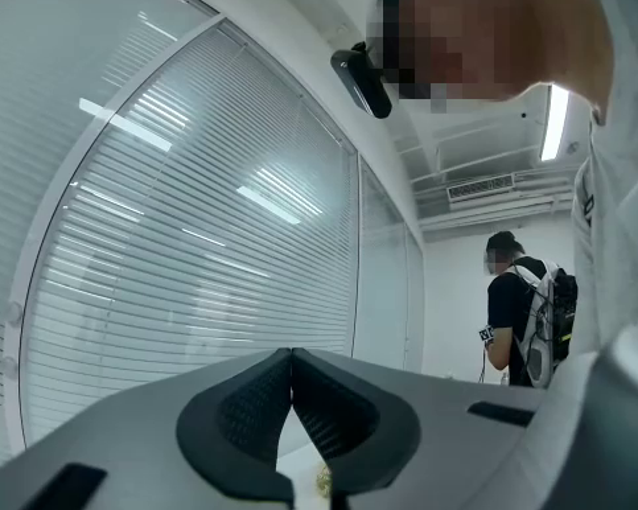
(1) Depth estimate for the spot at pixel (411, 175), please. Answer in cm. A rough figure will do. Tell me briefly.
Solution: Looks like 272 centimetres.
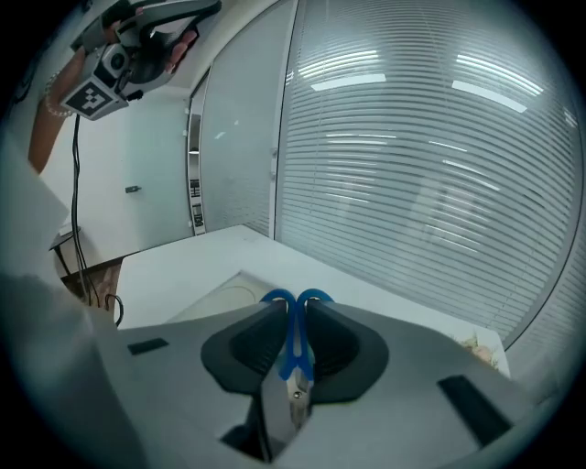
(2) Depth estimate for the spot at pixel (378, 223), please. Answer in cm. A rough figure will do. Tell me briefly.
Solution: Looks like 38 centimetres.
